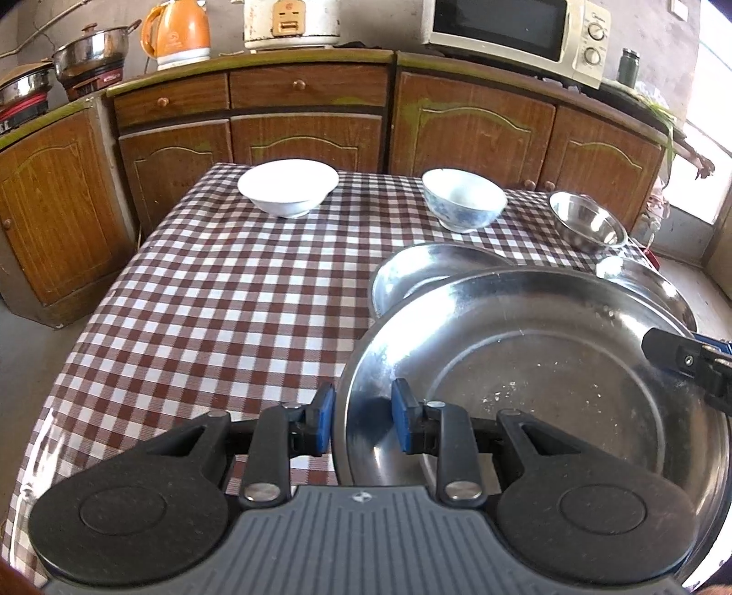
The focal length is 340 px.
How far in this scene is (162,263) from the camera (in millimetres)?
392

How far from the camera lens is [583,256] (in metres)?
0.49

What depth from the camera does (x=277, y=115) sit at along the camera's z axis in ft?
2.23

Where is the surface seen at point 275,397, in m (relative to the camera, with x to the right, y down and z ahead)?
(-0.078, 0.074, 0.286)

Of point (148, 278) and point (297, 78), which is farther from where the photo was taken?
point (297, 78)

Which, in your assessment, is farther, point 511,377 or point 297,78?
point 297,78

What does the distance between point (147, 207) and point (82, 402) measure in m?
0.81

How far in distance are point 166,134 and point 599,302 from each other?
3.124 ft

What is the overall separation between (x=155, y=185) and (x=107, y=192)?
0.17 metres

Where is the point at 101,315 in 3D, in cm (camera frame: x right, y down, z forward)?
(-31.2, 0.4, 31.8)

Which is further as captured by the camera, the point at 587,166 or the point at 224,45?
the point at 224,45

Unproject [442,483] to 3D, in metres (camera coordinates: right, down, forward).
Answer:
(0.017, 0.036, 0.064)

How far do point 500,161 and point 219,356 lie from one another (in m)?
0.73

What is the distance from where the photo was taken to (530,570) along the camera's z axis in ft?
0.12

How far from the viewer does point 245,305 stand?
361 millimetres

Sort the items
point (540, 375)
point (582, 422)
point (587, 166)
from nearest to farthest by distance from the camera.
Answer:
point (582, 422), point (540, 375), point (587, 166)

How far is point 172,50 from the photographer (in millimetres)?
609

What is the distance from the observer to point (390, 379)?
16.8cm

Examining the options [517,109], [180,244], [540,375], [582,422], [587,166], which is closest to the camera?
[582,422]

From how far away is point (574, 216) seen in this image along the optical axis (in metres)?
0.54

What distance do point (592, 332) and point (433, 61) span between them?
65.7 centimetres

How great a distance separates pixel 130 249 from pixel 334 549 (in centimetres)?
116.8

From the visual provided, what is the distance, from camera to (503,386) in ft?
0.58
